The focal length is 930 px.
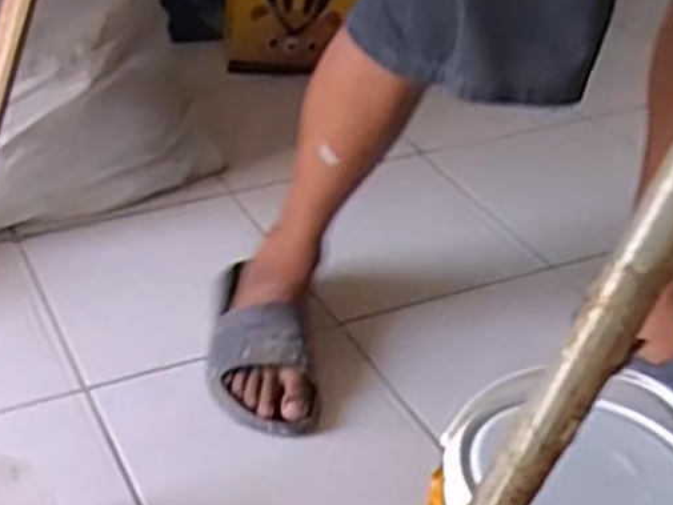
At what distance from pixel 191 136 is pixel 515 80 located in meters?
0.613

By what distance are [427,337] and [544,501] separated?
16.10 inches

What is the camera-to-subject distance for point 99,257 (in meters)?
1.155

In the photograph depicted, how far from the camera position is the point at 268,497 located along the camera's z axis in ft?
2.728

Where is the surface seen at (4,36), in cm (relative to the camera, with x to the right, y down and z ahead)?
(-17.1, -11.2, 47.1)

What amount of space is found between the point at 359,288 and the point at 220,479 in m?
0.339

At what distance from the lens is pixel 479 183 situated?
4.648 ft

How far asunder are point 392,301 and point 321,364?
0.467 feet

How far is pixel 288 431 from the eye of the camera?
0.902 metres

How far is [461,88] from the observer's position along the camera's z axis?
0.698m

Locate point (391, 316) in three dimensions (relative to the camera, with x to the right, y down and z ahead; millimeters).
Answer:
(58, 75, 1086)

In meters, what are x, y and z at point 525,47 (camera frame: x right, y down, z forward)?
(0.122, -0.135, 0.678)

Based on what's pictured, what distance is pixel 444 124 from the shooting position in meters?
1.401

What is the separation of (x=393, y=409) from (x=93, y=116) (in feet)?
1.544

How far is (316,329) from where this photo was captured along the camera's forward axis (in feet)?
3.425

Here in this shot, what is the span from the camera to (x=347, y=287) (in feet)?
3.629

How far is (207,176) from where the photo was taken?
1281mm
